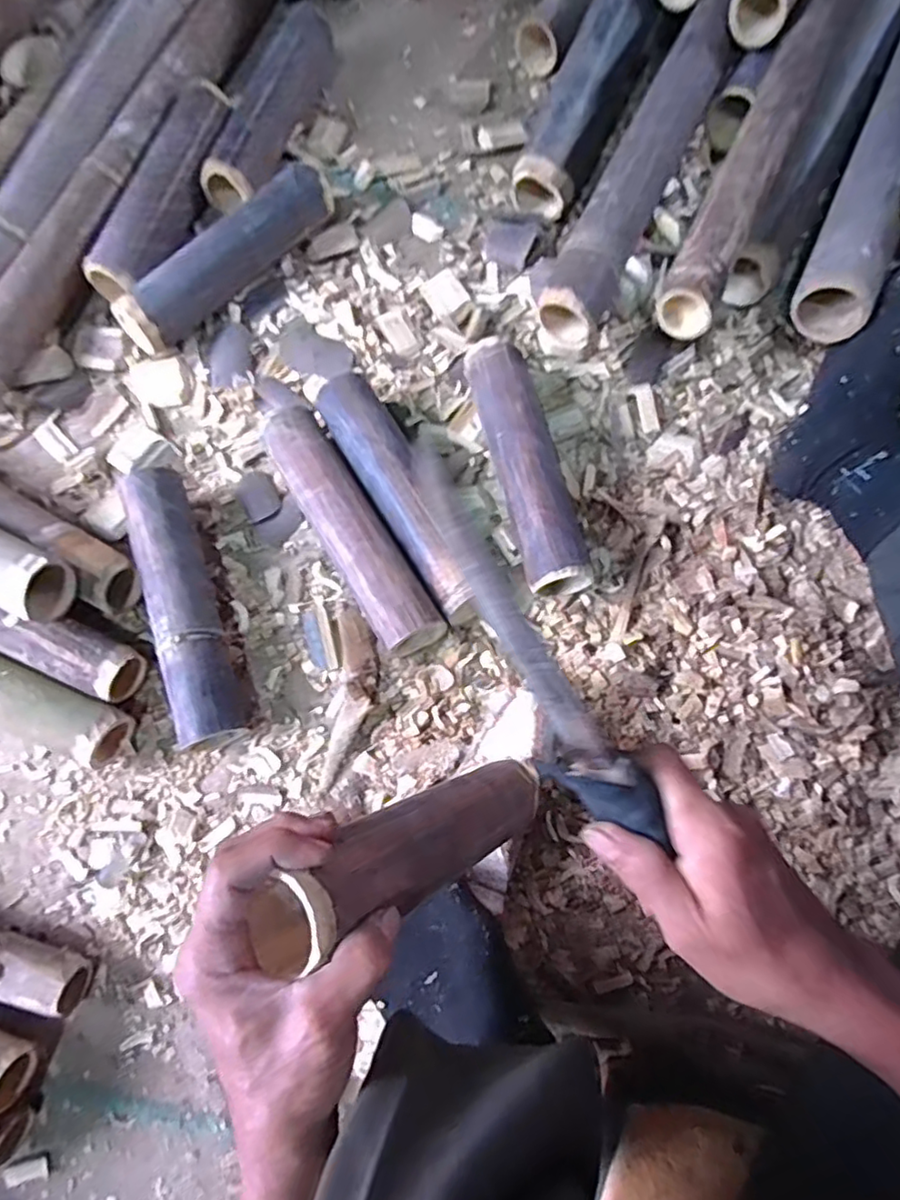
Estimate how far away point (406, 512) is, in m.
0.594
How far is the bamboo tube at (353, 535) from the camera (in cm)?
62.0
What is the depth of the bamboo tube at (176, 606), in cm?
59.6
